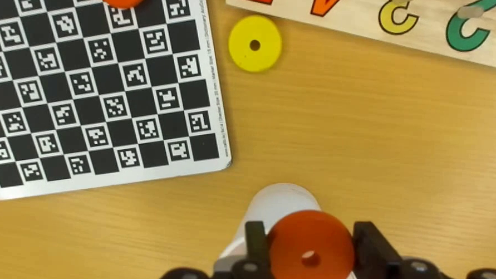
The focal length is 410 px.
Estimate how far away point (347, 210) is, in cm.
32.9
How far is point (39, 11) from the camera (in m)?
0.281
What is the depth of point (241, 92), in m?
0.302
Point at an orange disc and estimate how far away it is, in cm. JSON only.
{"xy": [308, 237], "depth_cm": 16.3}
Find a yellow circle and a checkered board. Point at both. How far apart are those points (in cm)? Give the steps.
Yellow circle: pixel (255, 38), depth ≈ 27.7 cm
Checkered board: pixel (82, 82), depth ≈ 29.7 cm
Gap across the image ≈ 12.7 cm
Depth gap = 29.7 − 27.7 = 2.0 cm
Distance = √(gap across the image² + depth gap²) = √(12.7² + 2.0²) = 12.9 cm
